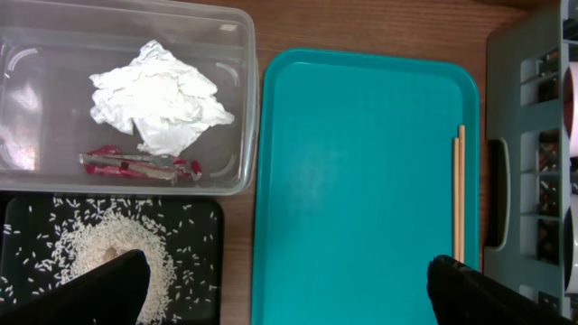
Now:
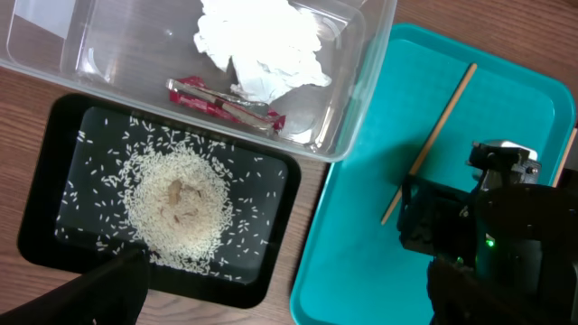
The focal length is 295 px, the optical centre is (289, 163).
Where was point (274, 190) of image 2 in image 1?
[209, 232]
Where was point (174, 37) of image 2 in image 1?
[80, 114]
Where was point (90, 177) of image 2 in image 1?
[23, 267]
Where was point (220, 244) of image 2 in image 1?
[169, 300]
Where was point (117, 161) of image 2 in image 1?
[48, 243]
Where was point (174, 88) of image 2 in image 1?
[85, 162]
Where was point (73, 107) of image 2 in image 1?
out of view
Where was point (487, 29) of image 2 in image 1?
[373, 34]
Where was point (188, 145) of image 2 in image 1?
[116, 211]
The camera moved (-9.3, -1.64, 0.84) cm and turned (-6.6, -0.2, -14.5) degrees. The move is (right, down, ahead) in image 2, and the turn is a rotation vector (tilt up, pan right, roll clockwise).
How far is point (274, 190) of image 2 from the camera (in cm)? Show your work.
Match in image 1: (209, 232)
Lens distortion: small
Without the rotation = (209, 232) rotated by (6.6, 0.2, 14.5) degrees = (201, 176)
Parallax in x = 201 - 274 = -73 px
Pixels from centre = 201 - 289 = -88 px
Depth = (focal length * move right - pixels from centre * move ahead) / parallax = (295 * (-9.3) - (-88) * 0.84) / (-73) = (-2743.5 - (-73.92)) / (-73) = -2669.58 / (-73) = 36.6 cm
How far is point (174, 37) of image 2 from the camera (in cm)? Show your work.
Match in image 1: (80, 114)
Lens distortion: small
Without the rotation = (80, 114) rotated by (6.6, 0.2, 14.5) degrees = (98, 26)
Parallax in x = 98 - 174 = -76 px
Pixels from centre = 98 - 289 = -191 px
Depth = (focal length * move right - pixels from centre * move ahead) / parallax = (295 * (-9.3) - (-191) * 0.84) / (-76) = (-2743.5 - (-160.44)) / (-76) = -2583.06 / (-76) = 34.0 cm
